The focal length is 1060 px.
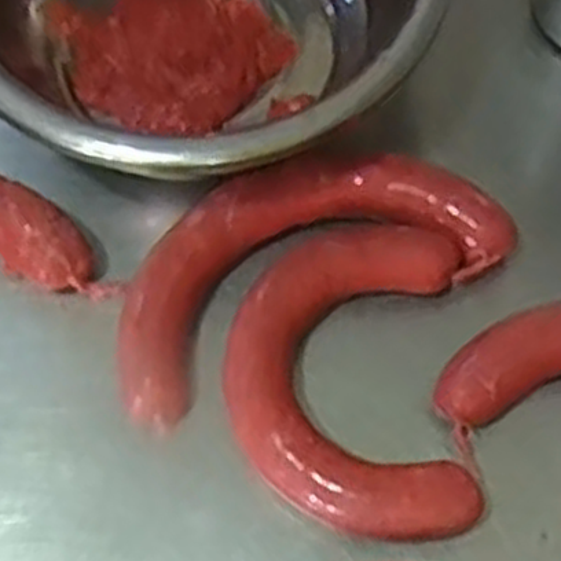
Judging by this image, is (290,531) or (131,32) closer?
(290,531)

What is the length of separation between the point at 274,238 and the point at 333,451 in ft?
0.439

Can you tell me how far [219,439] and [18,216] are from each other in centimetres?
16.9

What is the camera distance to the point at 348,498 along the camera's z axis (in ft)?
1.747

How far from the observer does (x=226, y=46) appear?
653 mm

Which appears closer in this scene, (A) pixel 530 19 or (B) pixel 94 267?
(B) pixel 94 267

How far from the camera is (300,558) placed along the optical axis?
551 mm

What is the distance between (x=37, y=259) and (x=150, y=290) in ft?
0.225

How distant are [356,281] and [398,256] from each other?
0.027 m

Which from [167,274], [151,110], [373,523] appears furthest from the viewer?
[151,110]

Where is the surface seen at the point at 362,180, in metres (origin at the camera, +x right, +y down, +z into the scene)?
(0.047, -0.057, 0.609)

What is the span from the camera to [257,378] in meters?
0.549

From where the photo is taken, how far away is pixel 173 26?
0.661m

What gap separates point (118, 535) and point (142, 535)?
1.3 cm

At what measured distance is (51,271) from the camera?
23.40 inches

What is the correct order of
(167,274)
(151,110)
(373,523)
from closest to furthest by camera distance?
(373,523)
(167,274)
(151,110)

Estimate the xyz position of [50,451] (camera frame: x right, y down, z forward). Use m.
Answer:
(-0.126, 0.094, 0.577)

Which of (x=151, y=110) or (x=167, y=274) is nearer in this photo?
(x=167, y=274)

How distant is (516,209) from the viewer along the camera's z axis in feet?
2.415

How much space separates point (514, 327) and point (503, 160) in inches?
7.66

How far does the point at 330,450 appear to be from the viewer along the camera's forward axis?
0.542 meters

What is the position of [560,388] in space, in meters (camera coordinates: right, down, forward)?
(0.154, 0.059, 0.578)

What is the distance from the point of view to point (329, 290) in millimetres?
568
